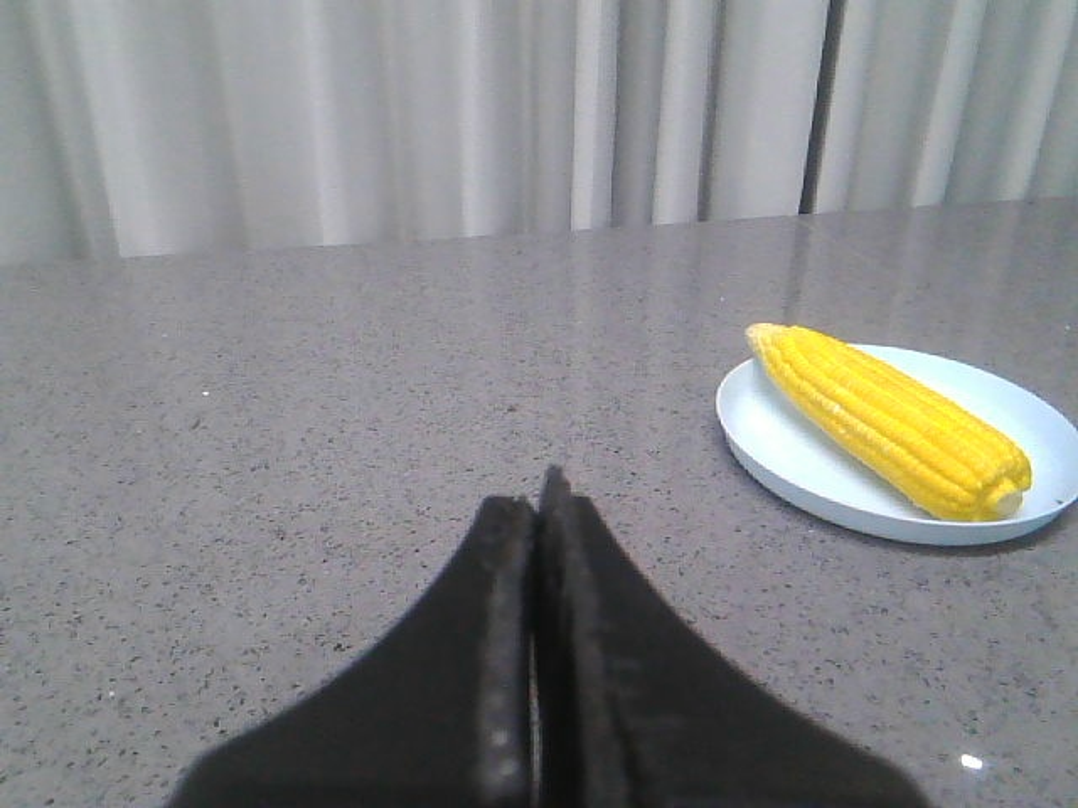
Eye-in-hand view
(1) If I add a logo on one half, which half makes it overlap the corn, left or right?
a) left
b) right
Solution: b
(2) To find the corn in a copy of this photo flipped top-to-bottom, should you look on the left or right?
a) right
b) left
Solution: a
